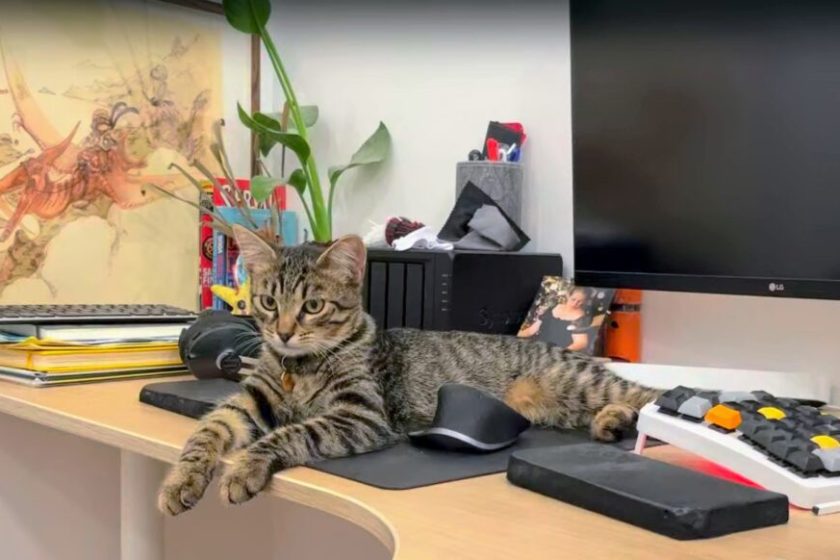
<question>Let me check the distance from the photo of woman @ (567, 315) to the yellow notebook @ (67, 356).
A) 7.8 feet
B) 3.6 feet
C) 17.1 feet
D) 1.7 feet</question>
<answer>D</answer>
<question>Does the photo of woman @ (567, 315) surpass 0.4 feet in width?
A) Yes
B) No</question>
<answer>B</answer>
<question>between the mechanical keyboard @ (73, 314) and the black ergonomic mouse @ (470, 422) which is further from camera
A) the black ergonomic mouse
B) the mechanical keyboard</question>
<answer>B</answer>
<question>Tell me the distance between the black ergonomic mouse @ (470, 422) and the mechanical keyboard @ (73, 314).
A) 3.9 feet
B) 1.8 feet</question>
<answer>B</answer>
